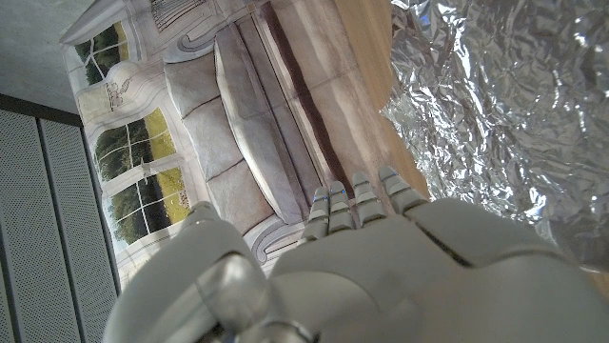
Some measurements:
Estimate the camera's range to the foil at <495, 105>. The camera is 198 millimetres from the foil at <495, 105>.
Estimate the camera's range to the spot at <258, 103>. The camera is 605 millimetres from the spot at <258, 103>.
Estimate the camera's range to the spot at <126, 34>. The camera is 729 millimetres from the spot at <126, 34>.
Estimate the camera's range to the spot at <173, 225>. The camera is 611 millimetres from the spot at <173, 225>.
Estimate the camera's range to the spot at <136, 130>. The camera is 676 millimetres from the spot at <136, 130>.
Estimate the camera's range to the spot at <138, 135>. The camera is 670 millimetres from the spot at <138, 135>.
